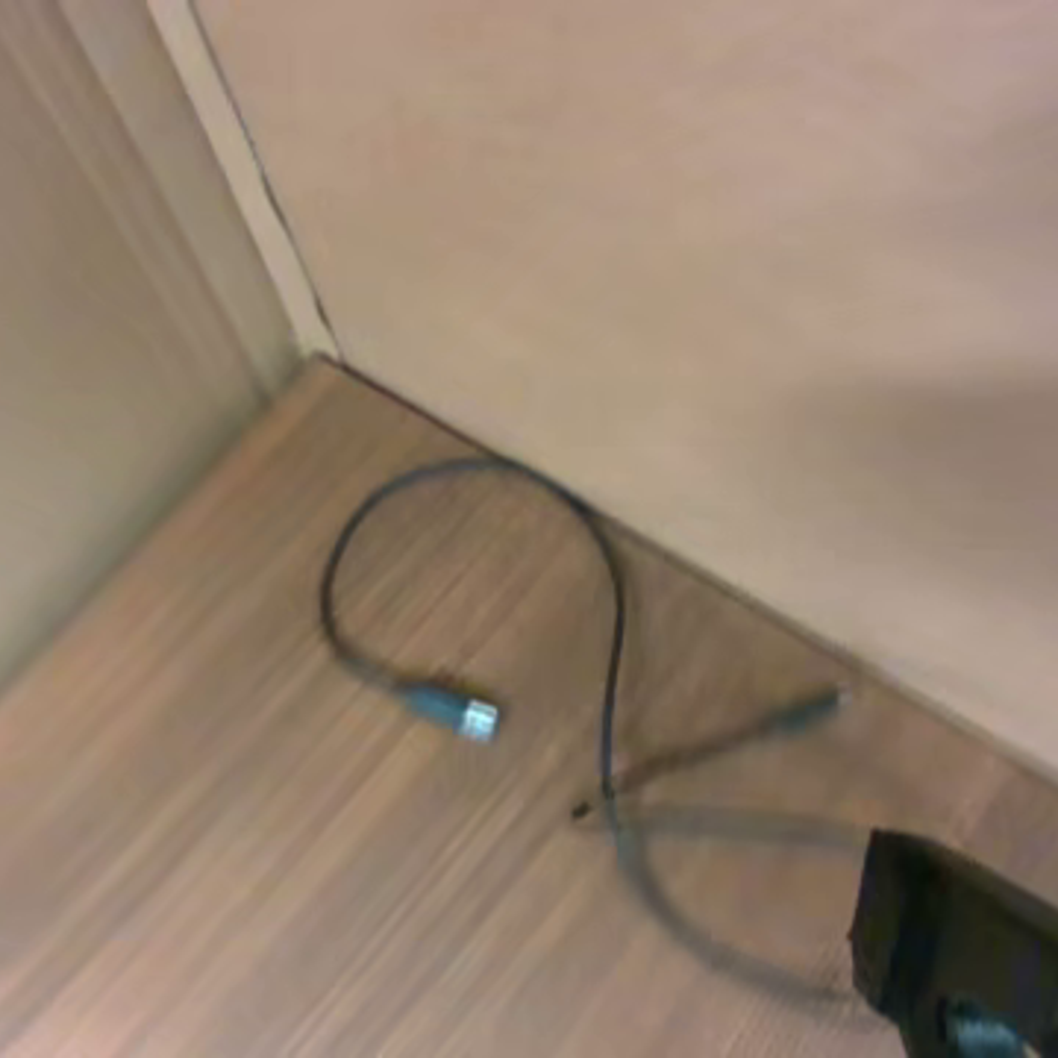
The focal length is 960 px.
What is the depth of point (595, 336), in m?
0.36
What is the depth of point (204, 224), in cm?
45.5
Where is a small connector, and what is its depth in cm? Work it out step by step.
Location: (445, 706)
Opposite edges: (400, 690), (496, 728)
Span in the image = √((496 − 400)² + (728 − 690)²) = 103 px
Actual span ≈ 4.8 cm
Depth = focal length × actual span ÷ span in the image = 960 × 4.8 ÷ 103 = 44.7 cm
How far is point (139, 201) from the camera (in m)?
0.42
